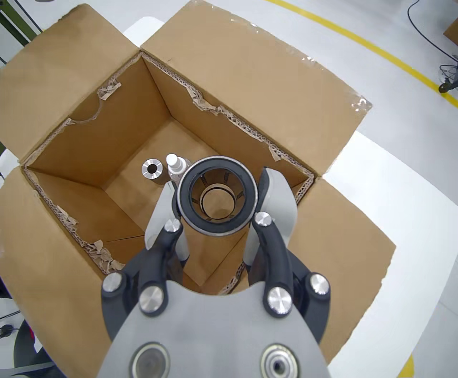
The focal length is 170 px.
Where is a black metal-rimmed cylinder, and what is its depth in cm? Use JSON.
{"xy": [217, 196], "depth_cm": 33.8}
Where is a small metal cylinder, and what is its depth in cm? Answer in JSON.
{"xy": [153, 169], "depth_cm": 31.7}
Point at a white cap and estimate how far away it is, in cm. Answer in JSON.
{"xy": [177, 164], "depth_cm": 22.1}
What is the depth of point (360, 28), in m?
1.28
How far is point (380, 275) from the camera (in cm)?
16.4
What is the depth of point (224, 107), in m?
0.22
